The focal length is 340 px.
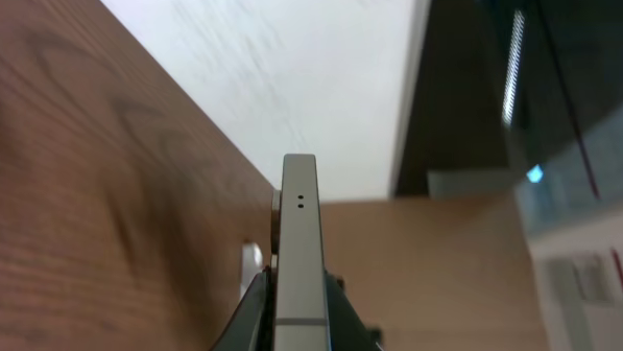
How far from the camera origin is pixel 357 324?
6.6 centimetres

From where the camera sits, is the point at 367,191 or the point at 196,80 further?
the point at 367,191

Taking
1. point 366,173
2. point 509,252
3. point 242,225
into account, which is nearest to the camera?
point 242,225

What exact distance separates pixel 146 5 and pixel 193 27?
55 mm

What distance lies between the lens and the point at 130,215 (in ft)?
1.349

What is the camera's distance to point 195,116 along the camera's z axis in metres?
0.589

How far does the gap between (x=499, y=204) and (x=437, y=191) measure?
19.2 centimetres

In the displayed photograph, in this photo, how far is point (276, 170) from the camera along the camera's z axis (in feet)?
3.071

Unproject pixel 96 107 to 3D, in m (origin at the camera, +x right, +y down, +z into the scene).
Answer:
(-0.235, -0.075, 0.362)

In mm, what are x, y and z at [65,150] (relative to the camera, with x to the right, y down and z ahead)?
(-238, -24, 320)

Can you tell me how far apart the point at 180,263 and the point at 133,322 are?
12.0 centimetres

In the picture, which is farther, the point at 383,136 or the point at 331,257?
the point at 331,257

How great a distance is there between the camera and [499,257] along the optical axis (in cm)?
104.7

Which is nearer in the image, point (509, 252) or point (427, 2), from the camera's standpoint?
point (427, 2)

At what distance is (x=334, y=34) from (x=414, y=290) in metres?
0.884

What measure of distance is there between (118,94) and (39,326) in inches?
9.89

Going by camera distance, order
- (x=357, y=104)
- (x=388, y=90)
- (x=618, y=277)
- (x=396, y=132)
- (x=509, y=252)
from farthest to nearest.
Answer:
1. (x=618, y=277)
2. (x=509, y=252)
3. (x=396, y=132)
4. (x=357, y=104)
5. (x=388, y=90)

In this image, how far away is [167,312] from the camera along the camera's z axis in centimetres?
47.7

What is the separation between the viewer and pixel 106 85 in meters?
0.380

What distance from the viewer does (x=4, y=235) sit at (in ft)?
0.866

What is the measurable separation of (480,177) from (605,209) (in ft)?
3.749

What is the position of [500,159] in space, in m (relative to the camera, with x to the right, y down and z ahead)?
(0.611, -0.053, 1.101)

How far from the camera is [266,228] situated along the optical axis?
982 millimetres
